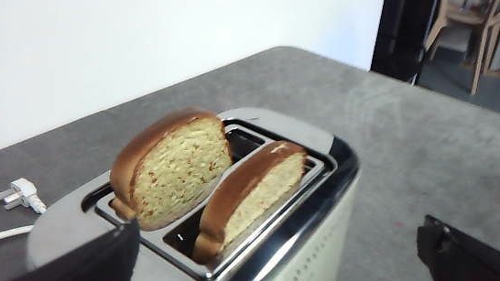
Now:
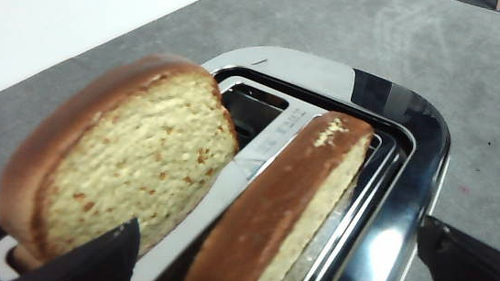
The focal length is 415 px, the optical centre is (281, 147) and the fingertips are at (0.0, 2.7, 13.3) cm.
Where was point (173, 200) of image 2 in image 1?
[193, 190]
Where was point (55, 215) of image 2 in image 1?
[140, 181]
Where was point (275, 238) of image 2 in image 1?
[248, 186]
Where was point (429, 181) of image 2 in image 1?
[341, 187]
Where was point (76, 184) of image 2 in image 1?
[151, 167]
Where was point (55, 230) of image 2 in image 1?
[138, 189]
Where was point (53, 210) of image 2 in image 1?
[139, 178]
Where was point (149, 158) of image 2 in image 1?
[185, 161]
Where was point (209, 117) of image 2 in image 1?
[217, 144]
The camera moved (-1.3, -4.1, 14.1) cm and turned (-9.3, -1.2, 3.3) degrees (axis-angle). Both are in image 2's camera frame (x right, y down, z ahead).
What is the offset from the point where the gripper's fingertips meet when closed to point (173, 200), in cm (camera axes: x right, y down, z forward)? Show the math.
Match in image 1: (193, 190)
Lens distortion: small
Corrected for the turn = (193, 190) rotated by (9.3, 1.2, -3.3) degrees = (203, 127)
Parallax in y = 127 - 200 = -73 px
Pixels from centre = 127 - 147 = -20 px
Depth = (focal length · move down - pixels from centre · move ahead) / parallax = (415 · (-4.1) - (-20) · 14.1) / (-73) = (-1701.5 - (-282)) / (-73) = -1419.5 / (-73) = 19.4 cm
Right of the camera = (x - centre x) · depth / focal length = (173 - 281) · 19.4 / 415 = -5.0 cm
Down from the camera = (y - centre y) · depth / focal length = (200 - 147) · 19.4 / 415 = 2.5 cm
Offset = (right, down, depth) - fingertips = (-5.0, 2.5, 19.4) - (0.0, 2.7, 13.3) = (-5.0, -0.2, 6.1) cm
Between the fingers? no
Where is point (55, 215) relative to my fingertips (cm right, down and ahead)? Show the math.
Match in image 1: (140, 181)
Lens distortion: small
Corrected for the turn = (140, 181) rotated by (9.3, 1.2, -3.3) degrees = (150, 121)
Parallax in x = 150 - 55 = 95 px
Pixels from centre = 150 - 281 = -131 px
Depth = (focal length · move right - pixels from centre · move ahead) / parallax = (415 · (-1.3) - (-131) · 14.1) / 95 = (-539.5 - (-1847.1)) / 95 = 1307.6 / 95 = 13.8 cm
Right of the camera = (x - centre x) · depth / focal length = (55 - 281) · 13.8 / 415 = -7.5 cm
Down from the camera = (y - centre y) · depth / focal length = (215 - 147) · 13.8 / 415 = 2.3 cm
Offset = (right, down, depth) - fingertips = (-7.5, 2.3, 13.8) - (0.0, 2.7, 13.3) = (-7.5, -0.4, 0.5) cm
Between the fingers? no
